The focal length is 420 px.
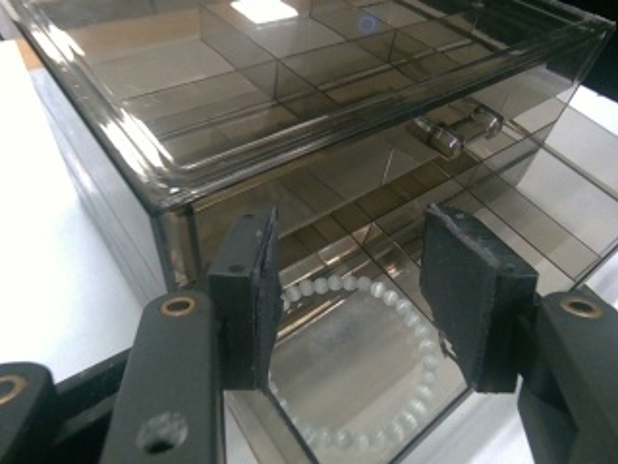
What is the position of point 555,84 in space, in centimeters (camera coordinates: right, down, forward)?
(11.8, -7.1, 19.9)

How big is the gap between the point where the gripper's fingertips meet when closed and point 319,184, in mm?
24

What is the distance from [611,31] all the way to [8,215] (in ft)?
1.032

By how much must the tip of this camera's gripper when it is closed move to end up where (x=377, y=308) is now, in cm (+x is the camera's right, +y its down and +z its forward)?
(2.3, 2.9, 8.8)

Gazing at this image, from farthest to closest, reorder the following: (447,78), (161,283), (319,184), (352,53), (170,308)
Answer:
(352,53) → (447,78) → (319,184) → (161,283) → (170,308)

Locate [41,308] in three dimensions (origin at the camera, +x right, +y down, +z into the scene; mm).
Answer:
(-117, 33, 183)

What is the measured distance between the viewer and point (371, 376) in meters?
0.178

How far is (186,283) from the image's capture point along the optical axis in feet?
0.309

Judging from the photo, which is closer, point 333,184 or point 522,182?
point 333,184

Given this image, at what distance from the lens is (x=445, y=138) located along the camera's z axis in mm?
147

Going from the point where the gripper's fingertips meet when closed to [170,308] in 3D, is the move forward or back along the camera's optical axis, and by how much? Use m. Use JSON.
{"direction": "back", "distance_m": 0.041}

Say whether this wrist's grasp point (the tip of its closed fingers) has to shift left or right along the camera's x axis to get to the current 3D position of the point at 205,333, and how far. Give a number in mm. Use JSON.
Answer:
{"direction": "left", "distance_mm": 26}

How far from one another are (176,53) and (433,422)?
0.184m

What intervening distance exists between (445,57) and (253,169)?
0.535 ft

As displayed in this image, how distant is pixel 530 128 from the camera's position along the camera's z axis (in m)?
0.217

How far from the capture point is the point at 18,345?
171 mm

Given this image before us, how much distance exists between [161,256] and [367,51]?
0.511 feet

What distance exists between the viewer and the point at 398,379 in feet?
0.586

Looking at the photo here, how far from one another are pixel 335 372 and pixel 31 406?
0.453 feet

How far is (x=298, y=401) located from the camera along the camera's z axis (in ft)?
0.550

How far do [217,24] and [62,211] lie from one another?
12.6 cm

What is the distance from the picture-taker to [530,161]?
24.9 cm

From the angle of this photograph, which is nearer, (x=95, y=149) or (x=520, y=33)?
(x=95, y=149)

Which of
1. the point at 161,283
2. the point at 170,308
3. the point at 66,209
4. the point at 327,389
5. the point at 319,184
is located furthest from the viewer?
the point at 66,209

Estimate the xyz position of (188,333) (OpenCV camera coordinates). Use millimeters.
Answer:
(-19, 16, 66)

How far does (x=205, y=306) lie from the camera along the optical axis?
72 millimetres

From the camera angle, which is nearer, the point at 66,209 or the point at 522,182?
the point at 66,209
